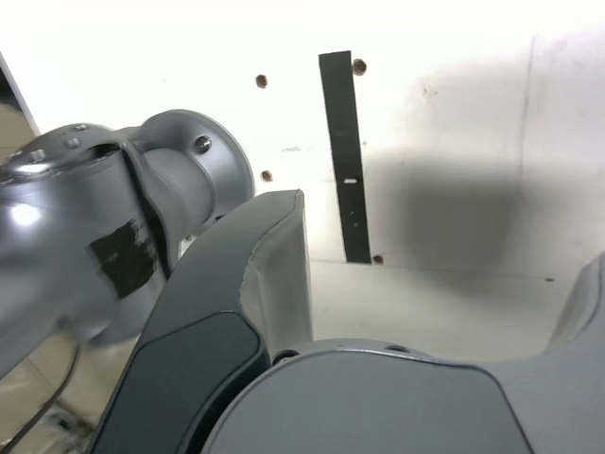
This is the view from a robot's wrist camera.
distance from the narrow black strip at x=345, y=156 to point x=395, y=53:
7 cm
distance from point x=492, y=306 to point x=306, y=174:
16 cm
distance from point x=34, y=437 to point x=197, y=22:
359 cm
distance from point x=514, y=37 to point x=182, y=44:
20 cm
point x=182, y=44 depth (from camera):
24 cm
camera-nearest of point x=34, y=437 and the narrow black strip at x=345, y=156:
the narrow black strip at x=345, y=156
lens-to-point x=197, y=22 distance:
23 cm
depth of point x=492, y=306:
26 cm
